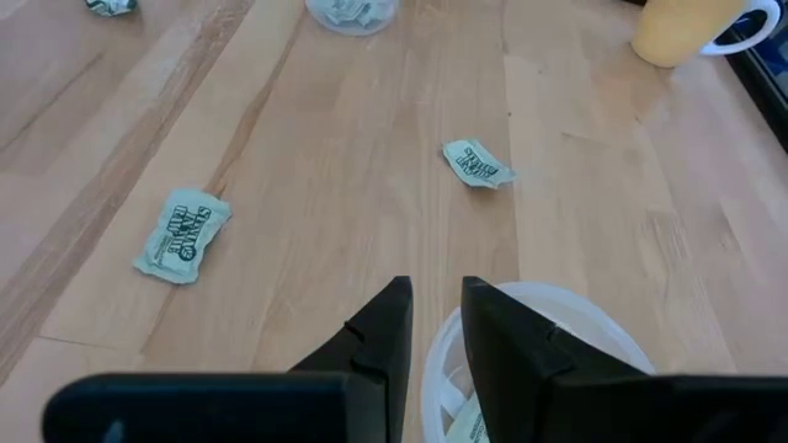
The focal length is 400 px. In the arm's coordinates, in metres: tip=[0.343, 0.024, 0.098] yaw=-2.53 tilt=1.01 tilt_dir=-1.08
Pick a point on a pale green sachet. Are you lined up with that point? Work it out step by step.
Pale green sachet: pixel (195, 213)
Going straight down, the gripper lands at: (375, 390)
Gap right in the image ≈ -0.105 m
Gap up in the image ≈ 0.083 m
Image right, in the arm's axes = (cos(yaw), sin(yaw)) = (cos(-2.53), sin(-2.53)) = (-0.819, -0.574)
Image up, in the arm's axes = (-sin(yaw), cos(yaw)) = (0.574, -0.819)
Move = gap right × image right + gap up × image up = -0.105 × (-0.819, -0.574) + 0.083 × (0.574, -0.819) = (0.134, -0.008) m
Goal = tip + move = (0.343, 0.024) + (0.134, -0.008) = (0.477, 0.016) m
Length of the move = √(0.134² + (-0.008)²) = 0.134 m
Lined up (within 0.02 m)? 0.134 ≥ 0.02, so no
